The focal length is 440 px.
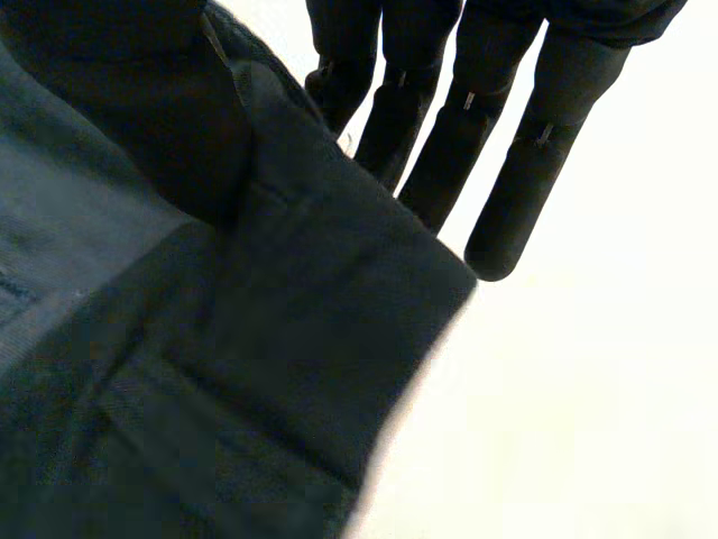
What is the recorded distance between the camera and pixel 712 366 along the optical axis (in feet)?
1.68

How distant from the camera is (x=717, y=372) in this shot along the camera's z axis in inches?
20.08

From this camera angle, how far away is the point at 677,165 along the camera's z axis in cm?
56.9
